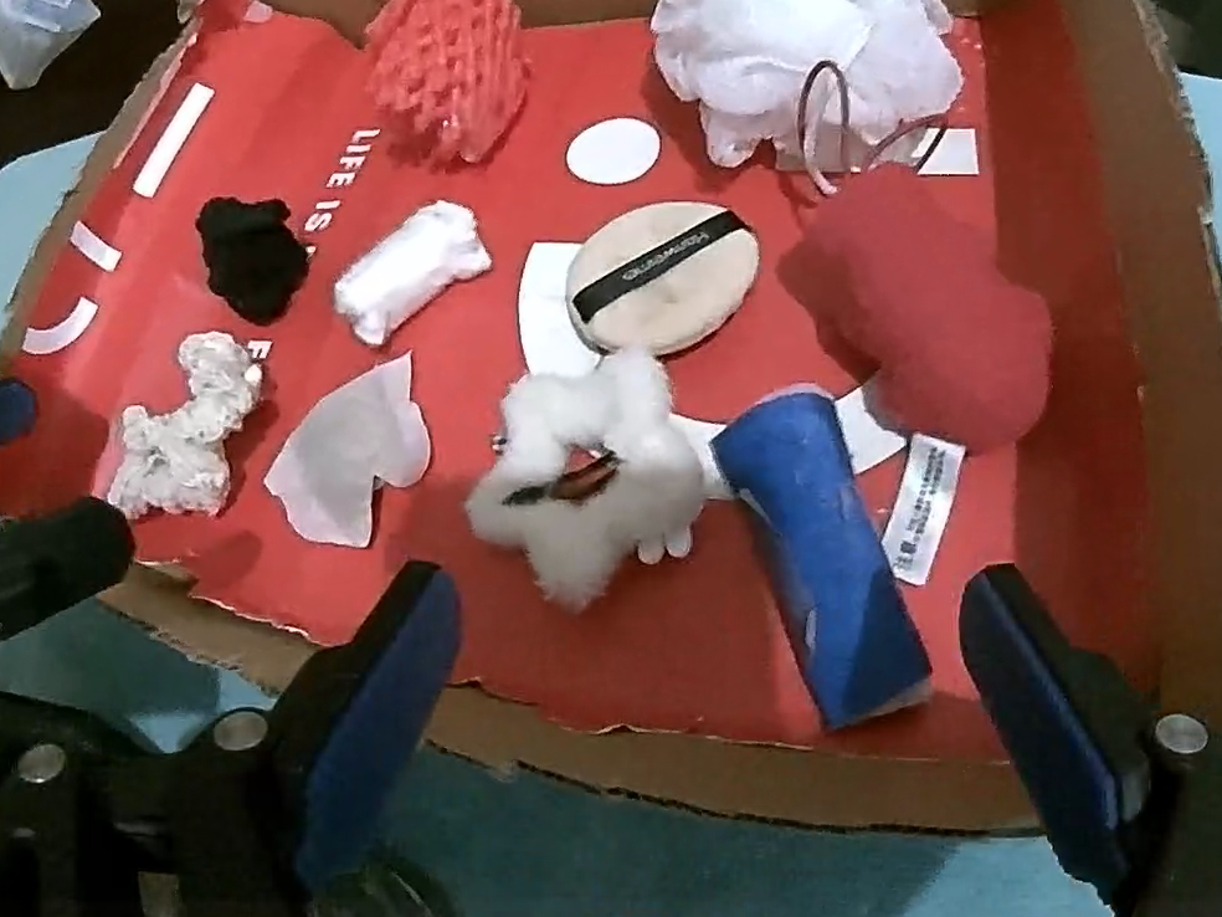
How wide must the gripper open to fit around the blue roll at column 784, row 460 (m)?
0.025 m

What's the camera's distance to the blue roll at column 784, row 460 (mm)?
169 mm

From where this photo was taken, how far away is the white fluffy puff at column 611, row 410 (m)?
0.184 m

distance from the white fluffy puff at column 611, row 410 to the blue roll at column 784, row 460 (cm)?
4.4 cm

